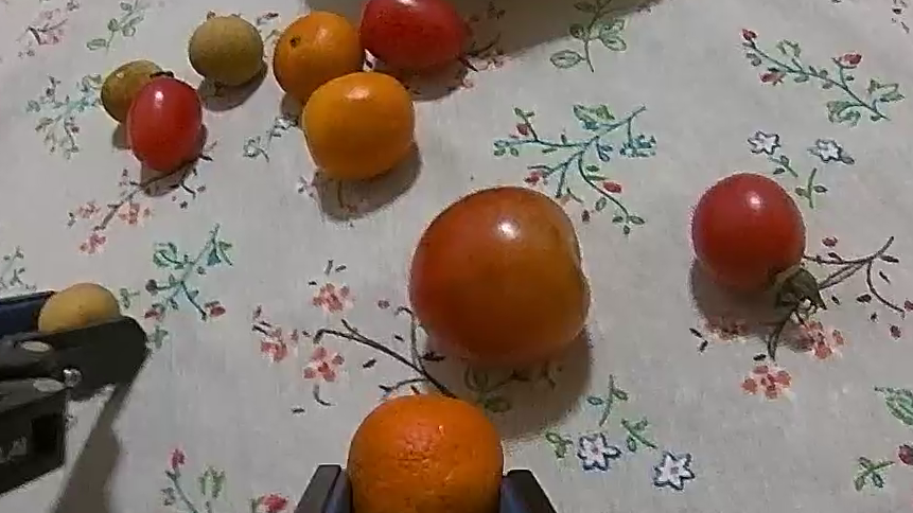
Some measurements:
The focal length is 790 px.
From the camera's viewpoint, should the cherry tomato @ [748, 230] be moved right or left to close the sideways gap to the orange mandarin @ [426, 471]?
Left.

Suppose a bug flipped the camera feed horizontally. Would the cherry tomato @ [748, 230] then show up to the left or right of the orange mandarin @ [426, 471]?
Left.

